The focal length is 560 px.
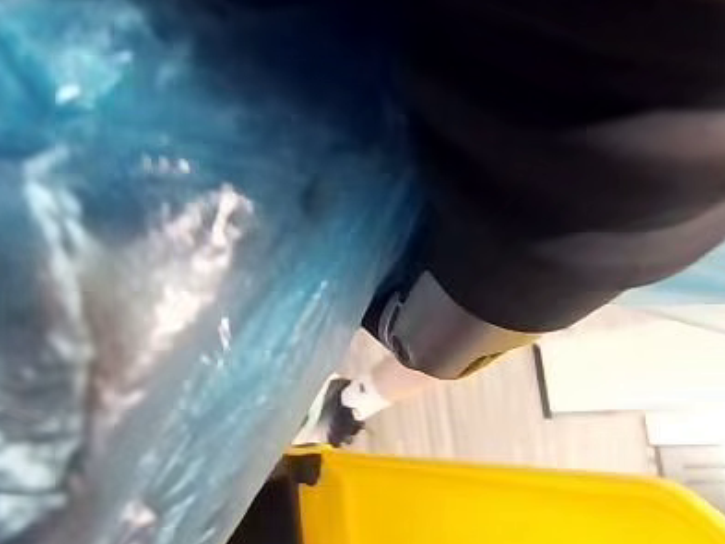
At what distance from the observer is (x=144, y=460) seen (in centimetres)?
11.7

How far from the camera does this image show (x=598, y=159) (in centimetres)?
7.3

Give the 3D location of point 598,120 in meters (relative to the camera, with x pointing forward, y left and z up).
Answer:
(0.068, -0.029, 0.018)

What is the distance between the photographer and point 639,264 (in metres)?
0.09

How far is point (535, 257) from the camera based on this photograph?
0.306 ft

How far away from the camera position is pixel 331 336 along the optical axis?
0.11 metres

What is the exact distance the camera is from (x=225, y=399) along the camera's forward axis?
115mm

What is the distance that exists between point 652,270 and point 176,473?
0.09m

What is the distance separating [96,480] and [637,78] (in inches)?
4.52

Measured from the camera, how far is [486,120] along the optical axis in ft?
0.26

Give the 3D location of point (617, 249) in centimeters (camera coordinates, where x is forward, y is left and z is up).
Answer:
(9.1, -4.1, 0.4)

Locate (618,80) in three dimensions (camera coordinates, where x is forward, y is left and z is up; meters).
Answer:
(0.061, -0.028, 0.021)

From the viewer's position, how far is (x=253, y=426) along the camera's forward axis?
0.374ft

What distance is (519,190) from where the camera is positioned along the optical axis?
0.09 m
